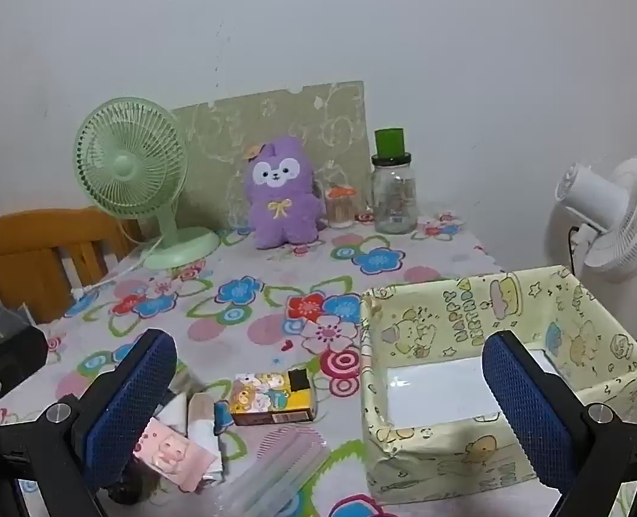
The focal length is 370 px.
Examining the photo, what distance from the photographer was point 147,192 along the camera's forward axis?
0.578 meters

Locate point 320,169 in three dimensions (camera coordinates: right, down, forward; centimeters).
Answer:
(0.4, -18.8, 77.1)

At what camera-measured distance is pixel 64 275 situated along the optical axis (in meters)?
0.885

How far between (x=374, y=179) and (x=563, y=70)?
546mm

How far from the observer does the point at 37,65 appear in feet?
2.134

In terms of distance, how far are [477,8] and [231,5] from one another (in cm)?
52.3

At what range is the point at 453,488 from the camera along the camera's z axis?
0.202 m

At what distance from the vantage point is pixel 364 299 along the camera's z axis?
30.4 cm

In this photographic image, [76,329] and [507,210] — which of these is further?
[507,210]

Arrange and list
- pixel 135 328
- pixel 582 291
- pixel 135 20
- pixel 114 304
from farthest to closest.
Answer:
pixel 135 20, pixel 114 304, pixel 135 328, pixel 582 291

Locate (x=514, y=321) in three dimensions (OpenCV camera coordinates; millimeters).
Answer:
(183, 62, 311)

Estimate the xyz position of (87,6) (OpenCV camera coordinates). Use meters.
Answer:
(-0.561, -0.580, 0.600)

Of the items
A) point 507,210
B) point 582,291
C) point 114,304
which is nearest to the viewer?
point 582,291

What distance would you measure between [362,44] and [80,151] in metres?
0.580

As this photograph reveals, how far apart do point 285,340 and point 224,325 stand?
0.303ft

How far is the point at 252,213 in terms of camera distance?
0.689 metres

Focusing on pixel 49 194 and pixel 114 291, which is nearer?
pixel 114 291

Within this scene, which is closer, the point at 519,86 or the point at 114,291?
the point at 114,291

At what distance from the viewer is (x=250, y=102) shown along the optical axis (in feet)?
2.346

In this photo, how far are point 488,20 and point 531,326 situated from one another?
2.181 ft

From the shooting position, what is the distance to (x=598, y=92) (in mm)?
650

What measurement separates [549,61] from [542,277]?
656 mm

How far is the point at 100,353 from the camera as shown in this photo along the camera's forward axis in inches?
17.01
